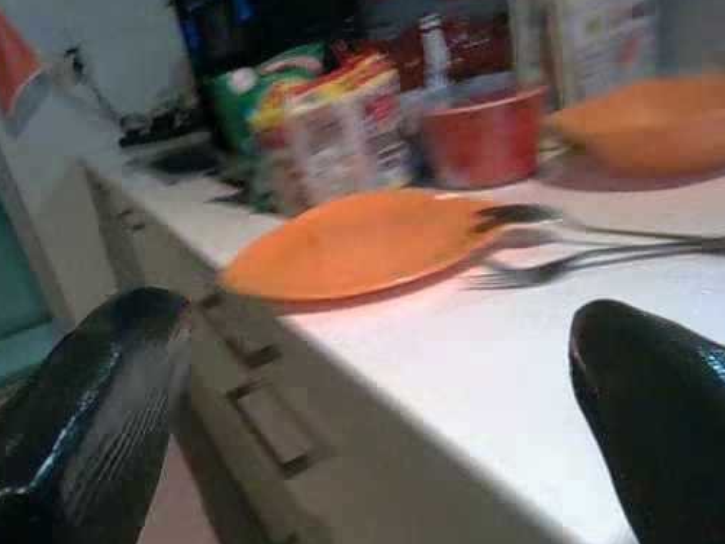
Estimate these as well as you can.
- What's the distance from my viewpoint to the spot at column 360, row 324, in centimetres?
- I'd estimate 35.8 centimetres.
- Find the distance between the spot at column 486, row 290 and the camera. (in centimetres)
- I'd estimate 36.4 centimetres.
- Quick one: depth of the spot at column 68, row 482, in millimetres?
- About 59 millimetres from the camera.
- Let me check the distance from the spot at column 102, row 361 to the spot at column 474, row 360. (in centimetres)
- It's about 24.5 centimetres.
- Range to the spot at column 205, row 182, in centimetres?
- I'd say 88.9 centimetres.
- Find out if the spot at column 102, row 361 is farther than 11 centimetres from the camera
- No
